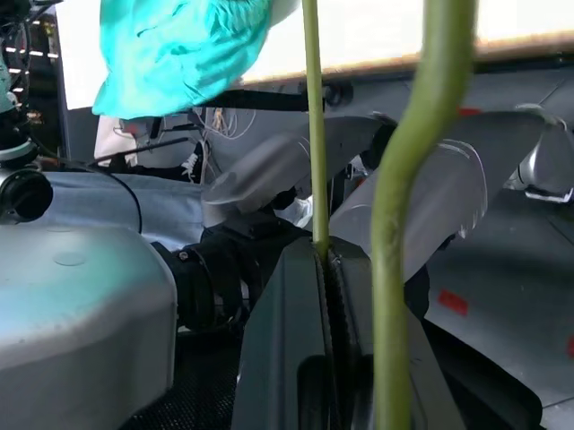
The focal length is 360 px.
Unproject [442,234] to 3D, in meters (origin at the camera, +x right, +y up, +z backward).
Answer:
(0.134, -0.016, -0.301)

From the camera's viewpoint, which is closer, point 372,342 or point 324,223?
point 372,342

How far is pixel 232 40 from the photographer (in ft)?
0.852

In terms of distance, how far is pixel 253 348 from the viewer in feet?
0.212

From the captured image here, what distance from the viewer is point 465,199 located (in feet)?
1.050

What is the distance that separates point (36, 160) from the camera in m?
0.427

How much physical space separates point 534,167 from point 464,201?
25.4 centimetres

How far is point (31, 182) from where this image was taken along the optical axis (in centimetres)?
41.6

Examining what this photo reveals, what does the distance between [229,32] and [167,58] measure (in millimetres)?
74

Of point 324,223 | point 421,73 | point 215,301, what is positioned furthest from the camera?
point 215,301

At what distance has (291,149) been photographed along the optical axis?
0.501 metres

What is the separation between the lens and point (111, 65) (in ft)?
1.172

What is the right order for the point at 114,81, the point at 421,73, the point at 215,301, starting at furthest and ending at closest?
1. the point at 114,81
2. the point at 215,301
3. the point at 421,73

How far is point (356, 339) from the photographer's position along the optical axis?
6.2 centimetres

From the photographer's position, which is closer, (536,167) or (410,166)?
(410,166)

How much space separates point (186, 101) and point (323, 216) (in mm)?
259

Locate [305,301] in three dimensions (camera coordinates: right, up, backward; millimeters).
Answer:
(4, -16, -67)

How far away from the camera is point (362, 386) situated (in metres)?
0.061

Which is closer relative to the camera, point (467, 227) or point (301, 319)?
point (301, 319)

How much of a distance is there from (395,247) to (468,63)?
0.028 metres

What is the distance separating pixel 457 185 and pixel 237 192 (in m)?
0.261

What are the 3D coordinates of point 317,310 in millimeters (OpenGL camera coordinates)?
(6, -17, -65)

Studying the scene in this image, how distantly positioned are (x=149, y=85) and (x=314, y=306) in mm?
326
